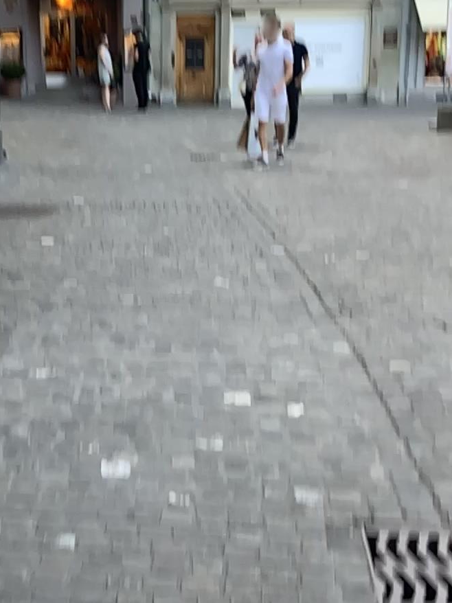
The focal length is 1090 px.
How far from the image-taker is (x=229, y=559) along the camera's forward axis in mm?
2993

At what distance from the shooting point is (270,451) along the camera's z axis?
12.5ft

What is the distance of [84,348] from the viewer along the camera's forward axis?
16.0ft

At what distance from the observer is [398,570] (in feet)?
9.80

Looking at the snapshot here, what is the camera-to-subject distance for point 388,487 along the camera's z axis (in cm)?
356

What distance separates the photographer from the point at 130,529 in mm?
3145

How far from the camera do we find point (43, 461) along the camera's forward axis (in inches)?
142

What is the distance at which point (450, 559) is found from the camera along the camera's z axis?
306 centimetres
